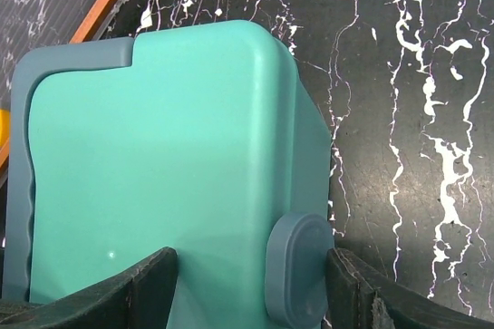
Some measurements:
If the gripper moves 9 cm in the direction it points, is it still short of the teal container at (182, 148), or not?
Nope.
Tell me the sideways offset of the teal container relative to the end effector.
Left 2.9 cm.
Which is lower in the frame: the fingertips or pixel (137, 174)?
The fingertips.
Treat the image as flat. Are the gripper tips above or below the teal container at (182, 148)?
Below.
